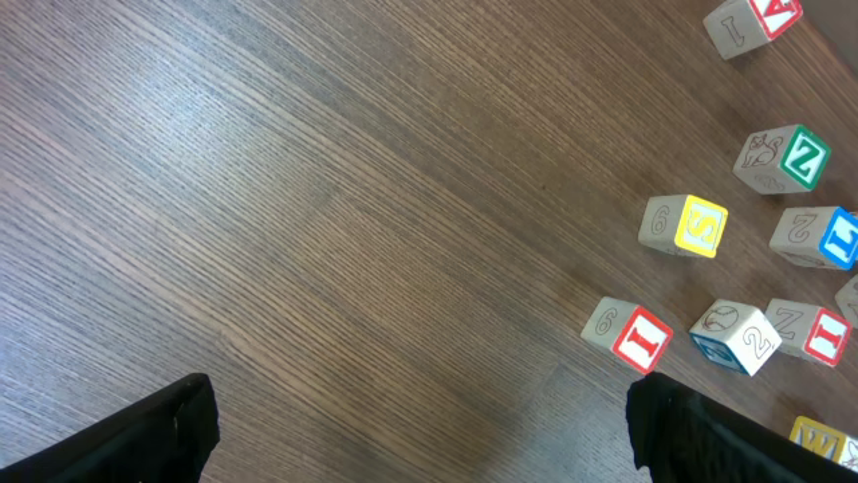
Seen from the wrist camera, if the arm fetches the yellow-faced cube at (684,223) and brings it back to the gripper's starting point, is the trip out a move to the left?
no
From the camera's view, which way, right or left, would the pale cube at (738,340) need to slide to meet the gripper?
left
